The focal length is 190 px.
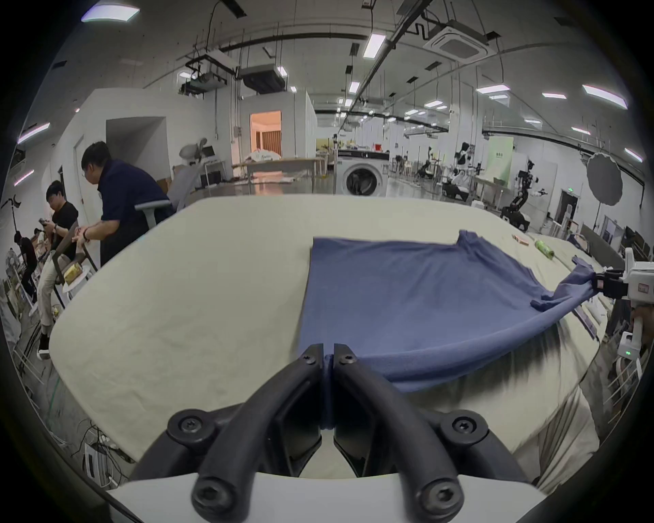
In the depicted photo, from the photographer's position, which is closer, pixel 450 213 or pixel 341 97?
pixel 450 213

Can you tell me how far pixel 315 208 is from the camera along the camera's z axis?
79.1 centimetres

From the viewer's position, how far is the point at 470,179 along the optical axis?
161.61 inches

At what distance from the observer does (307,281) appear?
0.380 m

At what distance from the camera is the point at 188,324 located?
261 millimetres

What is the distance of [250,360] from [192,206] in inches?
39.85

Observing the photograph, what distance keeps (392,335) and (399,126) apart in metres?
8.631

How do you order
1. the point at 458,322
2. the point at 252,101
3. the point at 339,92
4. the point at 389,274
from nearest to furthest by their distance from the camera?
1. the point at 458,322
2. the point at 389,274
3. the point at 252,101
4. the point at 339,92

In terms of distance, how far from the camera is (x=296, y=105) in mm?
5003

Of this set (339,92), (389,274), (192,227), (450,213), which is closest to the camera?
(389,274)

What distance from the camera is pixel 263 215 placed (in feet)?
2.367

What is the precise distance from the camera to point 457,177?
153.69 inches

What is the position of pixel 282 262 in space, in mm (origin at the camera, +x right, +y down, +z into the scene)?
(-102, 1, 435)

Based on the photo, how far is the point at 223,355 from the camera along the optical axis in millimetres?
225

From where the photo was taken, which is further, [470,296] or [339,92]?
[339,92]

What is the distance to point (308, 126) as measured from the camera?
226.26 inches

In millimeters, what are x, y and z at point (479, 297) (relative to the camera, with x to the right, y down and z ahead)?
(331, 77, 331)

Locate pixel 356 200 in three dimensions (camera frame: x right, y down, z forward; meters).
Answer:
(0.150, -0.317, 0.946)

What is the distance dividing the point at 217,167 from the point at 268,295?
21.468ft

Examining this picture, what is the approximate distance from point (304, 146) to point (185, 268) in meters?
6.700

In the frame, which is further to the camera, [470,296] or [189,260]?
[189,260]

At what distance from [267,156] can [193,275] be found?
1974mm

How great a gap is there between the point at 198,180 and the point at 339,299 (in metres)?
6.250
